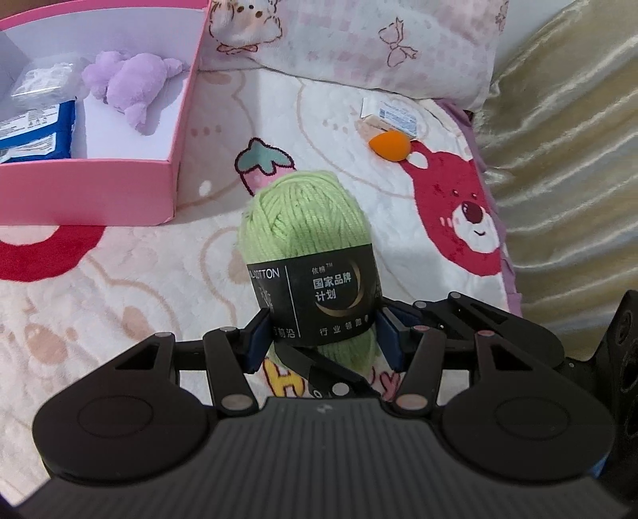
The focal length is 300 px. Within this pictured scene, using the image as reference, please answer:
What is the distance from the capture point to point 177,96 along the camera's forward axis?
0.27 metres

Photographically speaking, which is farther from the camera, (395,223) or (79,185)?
(395,223)

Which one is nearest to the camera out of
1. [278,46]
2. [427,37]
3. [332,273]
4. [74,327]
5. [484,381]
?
[484,381]

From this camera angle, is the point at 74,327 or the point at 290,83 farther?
the point at 290,83

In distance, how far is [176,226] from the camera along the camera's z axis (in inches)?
9.55

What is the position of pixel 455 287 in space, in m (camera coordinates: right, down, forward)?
(0.171, 0.053, 0.354)

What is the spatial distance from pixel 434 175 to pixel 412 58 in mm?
180

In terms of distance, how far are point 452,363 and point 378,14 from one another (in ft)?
1.34

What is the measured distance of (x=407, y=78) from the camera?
0.39 m

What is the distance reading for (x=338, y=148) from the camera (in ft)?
1.13

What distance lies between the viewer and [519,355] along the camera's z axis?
0.07m

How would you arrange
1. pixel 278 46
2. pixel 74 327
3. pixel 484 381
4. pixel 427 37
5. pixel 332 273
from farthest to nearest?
pixel 427 37
pixel 278 46
pixel 74 327
pixel 332 273
pixel 484 381

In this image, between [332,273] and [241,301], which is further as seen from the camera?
[241,301]

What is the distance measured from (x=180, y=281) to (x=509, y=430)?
0.799 feet

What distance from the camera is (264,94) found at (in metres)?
0.32

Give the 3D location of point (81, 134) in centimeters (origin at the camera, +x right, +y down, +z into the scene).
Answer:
(-24.8, -11.5, 21.5)

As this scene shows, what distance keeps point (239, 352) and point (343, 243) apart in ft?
0.22

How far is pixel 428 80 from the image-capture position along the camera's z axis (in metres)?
0.40

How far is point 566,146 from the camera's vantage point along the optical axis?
53.9 centimetres

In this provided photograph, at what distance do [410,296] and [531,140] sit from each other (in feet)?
2.21

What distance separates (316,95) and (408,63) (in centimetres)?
15.2

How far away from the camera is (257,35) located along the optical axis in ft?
0.93

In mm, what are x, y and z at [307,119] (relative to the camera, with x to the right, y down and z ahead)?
(-18, -152, 336)
